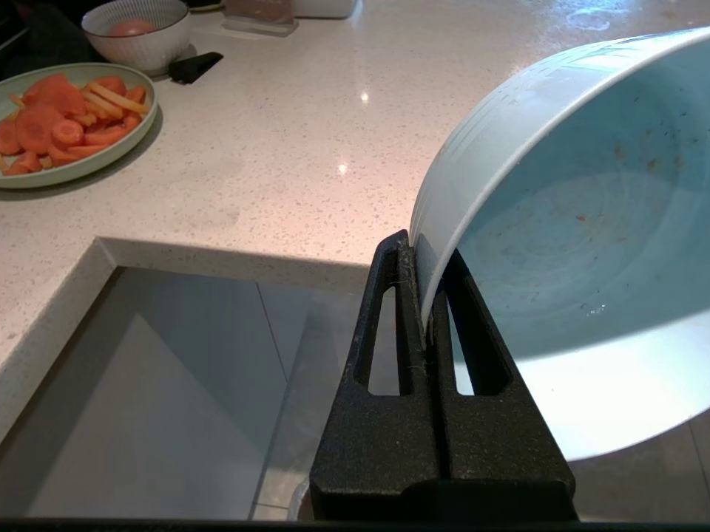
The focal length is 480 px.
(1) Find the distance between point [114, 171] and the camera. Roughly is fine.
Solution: 0.44 m, roughly.
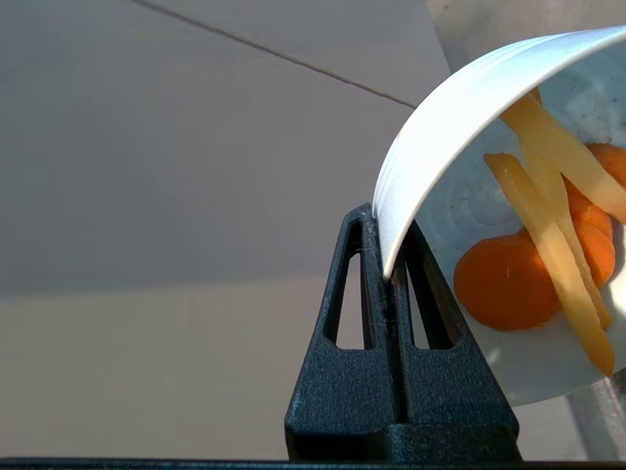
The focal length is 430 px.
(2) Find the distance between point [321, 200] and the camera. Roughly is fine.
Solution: 0.32 m, roughly.
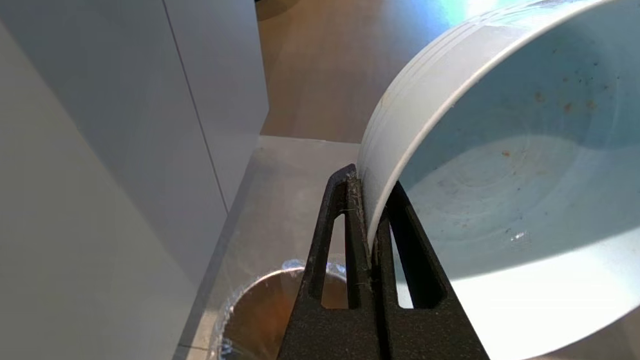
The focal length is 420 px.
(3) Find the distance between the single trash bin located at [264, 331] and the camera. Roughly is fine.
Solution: 0.53 m, roughly.
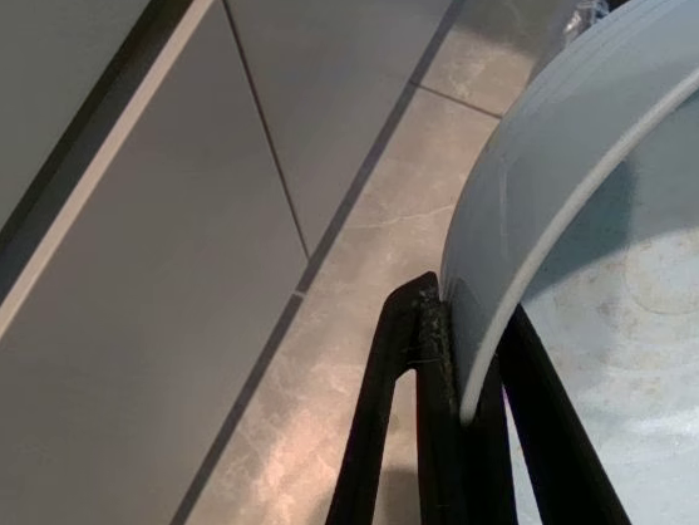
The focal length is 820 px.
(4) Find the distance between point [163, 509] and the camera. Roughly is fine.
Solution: 0.53 m, roughly.
